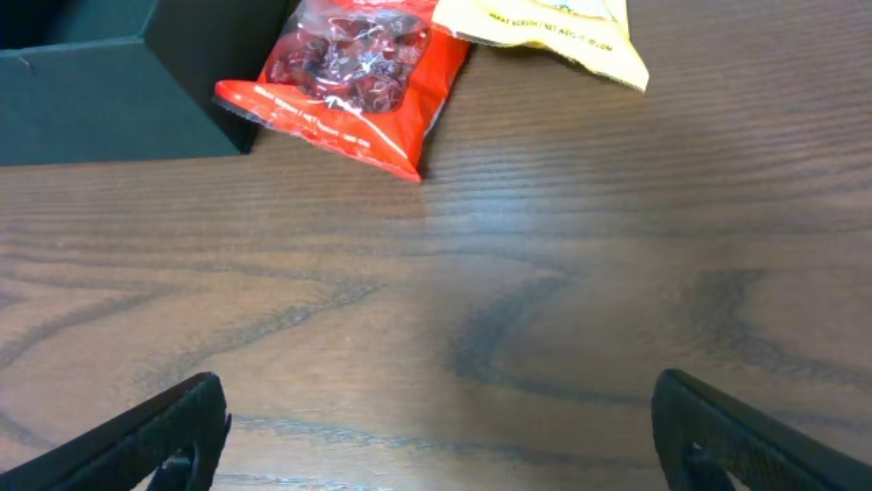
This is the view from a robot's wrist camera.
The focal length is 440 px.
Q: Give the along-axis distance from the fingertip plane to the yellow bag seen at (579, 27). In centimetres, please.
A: Around 16.3 cm forward.
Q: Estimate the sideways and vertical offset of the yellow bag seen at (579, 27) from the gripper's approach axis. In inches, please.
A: Move 2.7 in right and 3.1 in up.
